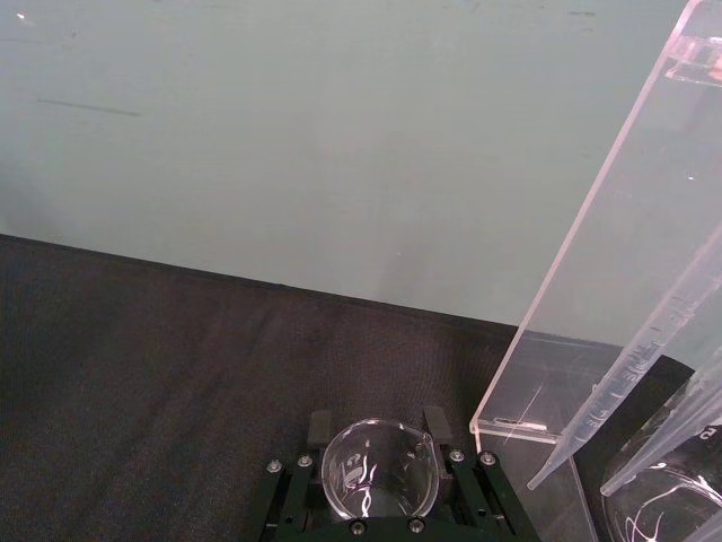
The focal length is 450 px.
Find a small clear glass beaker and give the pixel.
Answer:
(378, 480)

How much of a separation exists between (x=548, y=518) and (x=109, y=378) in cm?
21.5

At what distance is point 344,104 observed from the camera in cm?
45.7

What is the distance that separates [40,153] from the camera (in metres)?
0.544

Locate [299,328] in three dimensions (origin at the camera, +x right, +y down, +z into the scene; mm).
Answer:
(-35, 33, 262)

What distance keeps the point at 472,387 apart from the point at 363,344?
2.55 inches

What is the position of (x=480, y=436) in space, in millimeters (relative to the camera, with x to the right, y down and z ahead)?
(61, 83, 223)

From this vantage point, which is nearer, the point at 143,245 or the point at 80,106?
the point at 80,106

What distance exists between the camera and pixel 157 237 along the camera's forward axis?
0.610 m

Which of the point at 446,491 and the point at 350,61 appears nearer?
the point at 446,491

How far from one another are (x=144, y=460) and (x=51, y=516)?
3.6cm

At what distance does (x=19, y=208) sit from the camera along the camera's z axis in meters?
0.602

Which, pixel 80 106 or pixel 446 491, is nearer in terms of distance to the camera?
pixel 446 491

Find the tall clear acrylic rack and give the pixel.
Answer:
[587,283]

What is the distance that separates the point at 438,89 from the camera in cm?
43.6

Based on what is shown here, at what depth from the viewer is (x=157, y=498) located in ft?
0.588

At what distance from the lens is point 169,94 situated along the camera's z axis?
1.564 ft

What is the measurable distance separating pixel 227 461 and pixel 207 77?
40.2 centimetres

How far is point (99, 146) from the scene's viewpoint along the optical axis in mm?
528
